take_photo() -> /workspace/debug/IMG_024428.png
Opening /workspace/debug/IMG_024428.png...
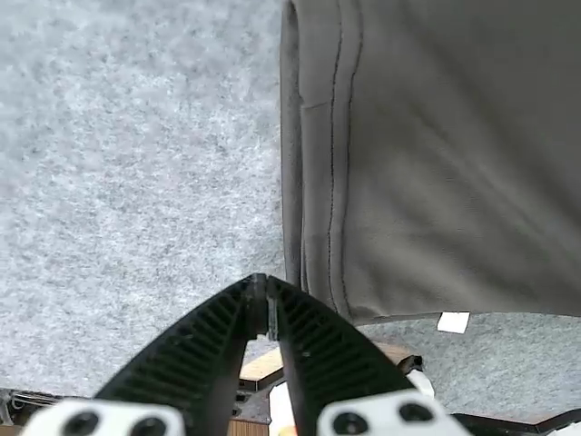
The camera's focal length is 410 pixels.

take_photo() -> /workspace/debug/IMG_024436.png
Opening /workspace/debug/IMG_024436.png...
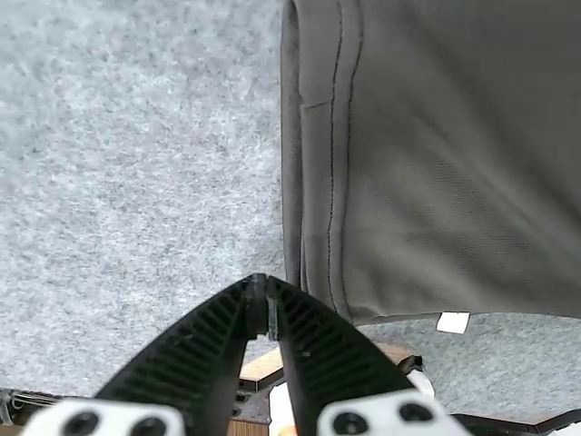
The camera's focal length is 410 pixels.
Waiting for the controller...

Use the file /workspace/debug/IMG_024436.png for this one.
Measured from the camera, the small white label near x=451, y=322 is 0.232 m away.
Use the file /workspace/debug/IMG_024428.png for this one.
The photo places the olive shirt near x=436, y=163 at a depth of 0.171 m.
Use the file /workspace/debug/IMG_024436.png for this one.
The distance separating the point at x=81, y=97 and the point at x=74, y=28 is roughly 0.023 m.
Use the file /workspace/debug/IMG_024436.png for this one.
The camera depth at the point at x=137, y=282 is 0.199 m.
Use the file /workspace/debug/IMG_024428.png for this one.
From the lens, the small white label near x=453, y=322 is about 0.233 m away.
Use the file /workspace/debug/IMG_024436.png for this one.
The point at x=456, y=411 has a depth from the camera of 0.294 m.
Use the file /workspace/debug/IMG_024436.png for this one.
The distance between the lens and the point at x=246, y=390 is 0.259 m.
